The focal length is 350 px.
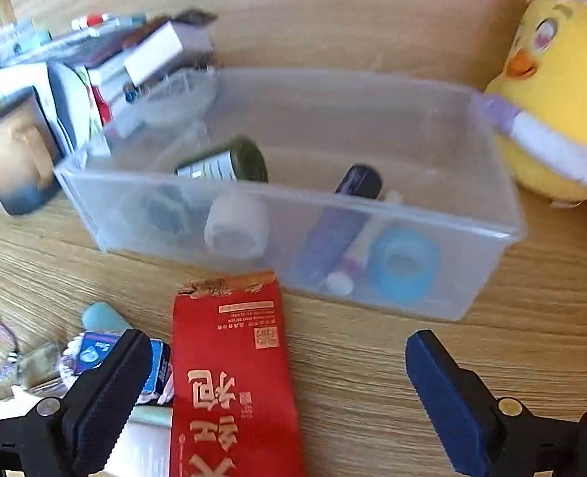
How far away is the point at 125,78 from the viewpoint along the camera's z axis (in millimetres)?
327

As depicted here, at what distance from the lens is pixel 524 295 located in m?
0.180

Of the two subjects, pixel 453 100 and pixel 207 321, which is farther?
pixel 453 100

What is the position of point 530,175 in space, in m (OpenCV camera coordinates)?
(0.176, -0.047, 0.210)

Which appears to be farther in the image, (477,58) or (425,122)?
(477,58)

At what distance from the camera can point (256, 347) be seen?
5.83 inches

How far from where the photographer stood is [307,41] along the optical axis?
325 millimetres

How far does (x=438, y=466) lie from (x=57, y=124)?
0.406 meters

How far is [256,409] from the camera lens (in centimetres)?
12.9

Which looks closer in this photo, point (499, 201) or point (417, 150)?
point (499, 201)

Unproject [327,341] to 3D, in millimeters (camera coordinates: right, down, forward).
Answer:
(18, 54, 176)

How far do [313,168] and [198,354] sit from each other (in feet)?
0.614

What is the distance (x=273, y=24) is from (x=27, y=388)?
0.387 metres

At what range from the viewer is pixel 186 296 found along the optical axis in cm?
17.1

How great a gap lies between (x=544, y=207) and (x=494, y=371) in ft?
0.533

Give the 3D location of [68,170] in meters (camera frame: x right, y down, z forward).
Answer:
(-0.139, -0.043, 0.180)

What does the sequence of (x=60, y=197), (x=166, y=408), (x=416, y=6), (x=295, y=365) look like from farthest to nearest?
1. (x=60, y=197)
2. (x=416, y=6)
3. (x=295, y=365)
4. (x=166, y=408)

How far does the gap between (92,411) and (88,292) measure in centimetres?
17.4

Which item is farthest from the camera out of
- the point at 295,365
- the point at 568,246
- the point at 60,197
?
the point at 60,197

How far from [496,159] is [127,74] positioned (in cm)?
36.7

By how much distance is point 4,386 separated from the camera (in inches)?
6.03

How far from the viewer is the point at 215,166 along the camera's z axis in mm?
208

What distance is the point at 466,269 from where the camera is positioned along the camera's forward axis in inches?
5.67
